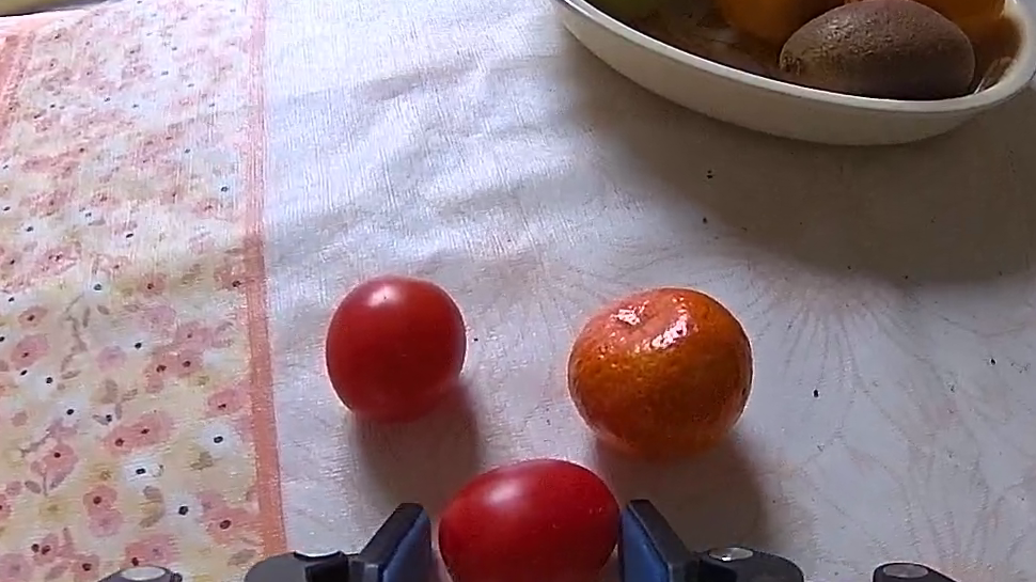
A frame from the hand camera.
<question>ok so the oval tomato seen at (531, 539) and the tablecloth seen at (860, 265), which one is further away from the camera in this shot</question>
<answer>Probably the tablecloth.</answer>
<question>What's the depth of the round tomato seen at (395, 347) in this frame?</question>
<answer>I'd estimate 172 mm.</answer>
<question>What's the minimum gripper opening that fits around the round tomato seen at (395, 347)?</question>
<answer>Maybe 32 mm.</answer>
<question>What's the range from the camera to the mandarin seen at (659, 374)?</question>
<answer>The camera is 160 mm from the mandarin seen at (659, 374).</answer>
